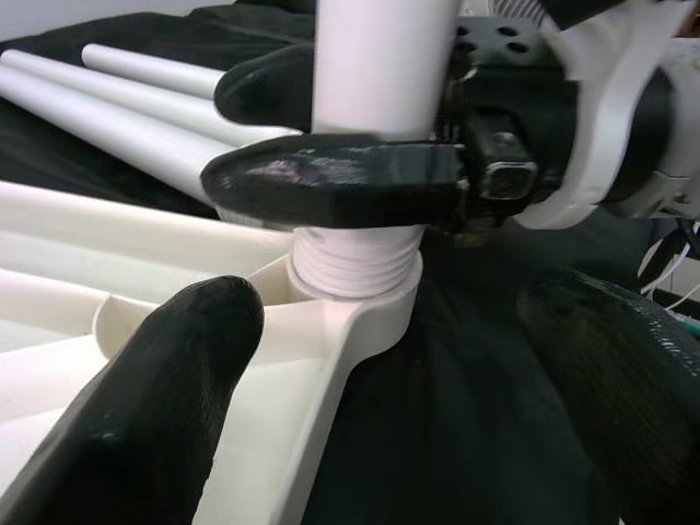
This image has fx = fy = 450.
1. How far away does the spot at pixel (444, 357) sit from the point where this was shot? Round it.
I'd estimate 0.19 meters.
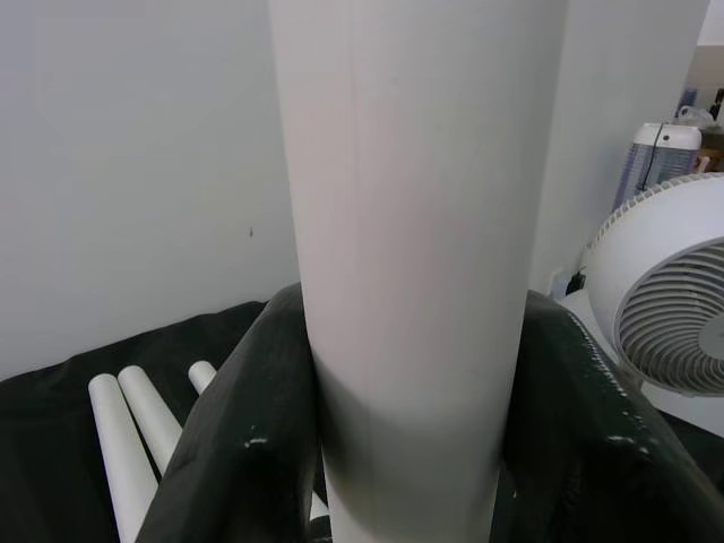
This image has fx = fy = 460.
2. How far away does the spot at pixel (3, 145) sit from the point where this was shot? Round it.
I'd estimate 0.41 meters.
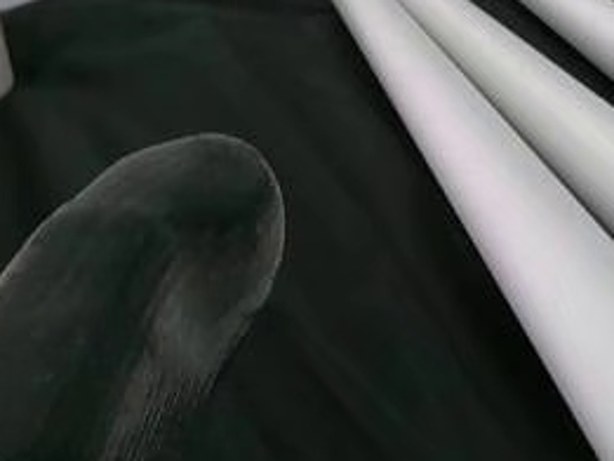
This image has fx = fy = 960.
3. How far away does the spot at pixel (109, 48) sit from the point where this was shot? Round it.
I'd estimate 0.47 meters.
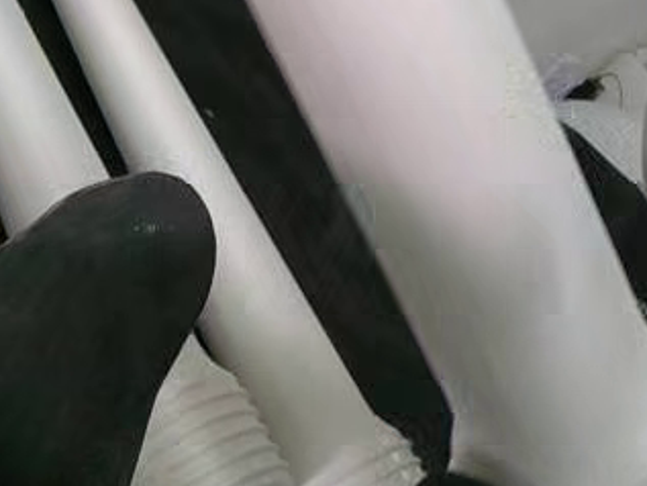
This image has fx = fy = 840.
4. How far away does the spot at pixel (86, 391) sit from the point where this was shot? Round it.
I'd estimate 0.07 meters.
